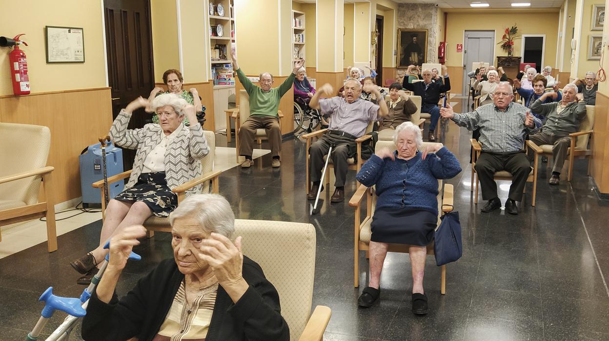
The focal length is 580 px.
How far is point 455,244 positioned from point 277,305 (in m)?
1.70

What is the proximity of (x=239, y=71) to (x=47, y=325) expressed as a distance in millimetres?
4790

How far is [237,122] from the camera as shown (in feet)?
26.4

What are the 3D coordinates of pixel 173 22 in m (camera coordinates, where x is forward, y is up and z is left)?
(7.27, 1.86, 1.64)

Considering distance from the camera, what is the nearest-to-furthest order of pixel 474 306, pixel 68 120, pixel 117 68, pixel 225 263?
1. pixel 225 263
2. pixel 474 306
3. pixel 68 120
4. pixel 117 68

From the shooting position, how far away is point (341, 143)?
575 cm

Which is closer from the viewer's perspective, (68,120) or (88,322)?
(88,322)

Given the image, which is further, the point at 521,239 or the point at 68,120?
the point at 68,120

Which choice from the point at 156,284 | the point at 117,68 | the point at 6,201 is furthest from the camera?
the point at 117,68

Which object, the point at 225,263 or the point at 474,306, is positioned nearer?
the point at 225,263

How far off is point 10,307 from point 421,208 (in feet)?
7.93

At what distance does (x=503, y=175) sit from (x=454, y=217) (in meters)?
2.08

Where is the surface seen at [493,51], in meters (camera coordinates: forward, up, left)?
(21.00, 4.31, -6.84)

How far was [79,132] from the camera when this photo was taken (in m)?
5.40

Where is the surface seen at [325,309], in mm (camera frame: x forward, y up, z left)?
(2027, -487, -74)

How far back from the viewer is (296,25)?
14.8 metres

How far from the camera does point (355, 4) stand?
15.1 m

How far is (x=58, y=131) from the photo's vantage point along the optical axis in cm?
516

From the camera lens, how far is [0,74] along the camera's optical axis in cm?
459

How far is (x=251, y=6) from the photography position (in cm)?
928

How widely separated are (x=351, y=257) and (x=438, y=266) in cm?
68

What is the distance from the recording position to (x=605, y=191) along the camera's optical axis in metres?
5.59

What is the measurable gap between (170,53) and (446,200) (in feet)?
16.2
